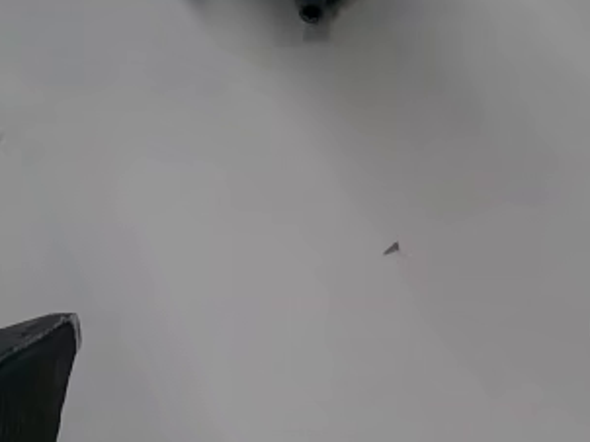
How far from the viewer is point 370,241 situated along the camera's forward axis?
24.2 cm

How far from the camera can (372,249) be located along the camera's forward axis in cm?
24.0

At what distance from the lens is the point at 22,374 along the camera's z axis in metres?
0.080

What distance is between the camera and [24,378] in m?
0.080
